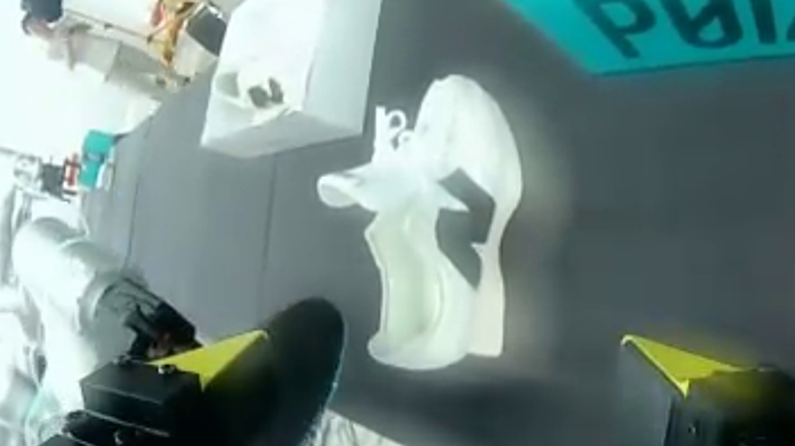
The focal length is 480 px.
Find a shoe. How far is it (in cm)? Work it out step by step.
Pixel: (438, 182)
Edges: (398, 112), (478, 355)
Apparent size = √((478 - 398)² + (355 - 112)²) = 256 px
True size ≈ 24.1 cm
Depth = focal length × true size / apparent size = 480 × 24.1 / 256 = 45.2 cm
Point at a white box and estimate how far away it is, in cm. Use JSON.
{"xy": [309, 1], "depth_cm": 70.3}
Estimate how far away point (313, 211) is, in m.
0.684
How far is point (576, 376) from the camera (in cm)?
38.0
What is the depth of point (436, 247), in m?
0.401
